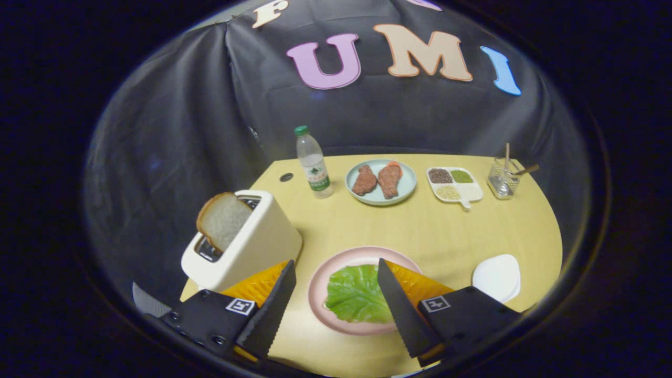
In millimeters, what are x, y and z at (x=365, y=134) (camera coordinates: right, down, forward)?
(106, -301, 685)

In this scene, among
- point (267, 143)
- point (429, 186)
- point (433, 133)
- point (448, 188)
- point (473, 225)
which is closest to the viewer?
point (473, 225)

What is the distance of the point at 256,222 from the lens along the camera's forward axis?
23.1cm

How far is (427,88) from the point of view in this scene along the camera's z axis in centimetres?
46.1

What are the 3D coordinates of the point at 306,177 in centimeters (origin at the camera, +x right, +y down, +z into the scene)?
(-9.0, -5.7, 45.3)

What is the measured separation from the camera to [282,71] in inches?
19.94

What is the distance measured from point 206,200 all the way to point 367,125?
31.20 inches

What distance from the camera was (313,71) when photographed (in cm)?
50.2

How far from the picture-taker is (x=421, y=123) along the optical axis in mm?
586

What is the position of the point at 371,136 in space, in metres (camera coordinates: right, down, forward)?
(0.134, -0.291, 0.686)

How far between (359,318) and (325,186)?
38.1cm

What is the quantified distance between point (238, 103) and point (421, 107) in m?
0.82

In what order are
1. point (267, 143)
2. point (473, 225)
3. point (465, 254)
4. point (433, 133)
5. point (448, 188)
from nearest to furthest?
point (465, 254), point (473, 225), point (448, 188), point (433, 133), point (267, 143)

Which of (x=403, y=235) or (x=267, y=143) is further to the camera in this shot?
(x=267, y=143)

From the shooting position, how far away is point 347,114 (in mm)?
633

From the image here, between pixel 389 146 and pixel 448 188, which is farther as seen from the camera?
pixel 389 146

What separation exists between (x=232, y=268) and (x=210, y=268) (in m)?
0.04

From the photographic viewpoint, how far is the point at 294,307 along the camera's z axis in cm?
25.0

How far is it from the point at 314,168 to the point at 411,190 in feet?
0.85

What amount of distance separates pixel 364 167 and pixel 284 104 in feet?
1.59

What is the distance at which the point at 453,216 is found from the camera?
14.33 inches

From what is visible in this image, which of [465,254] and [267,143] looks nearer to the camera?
[465,254]

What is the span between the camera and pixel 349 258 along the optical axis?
1.043ft
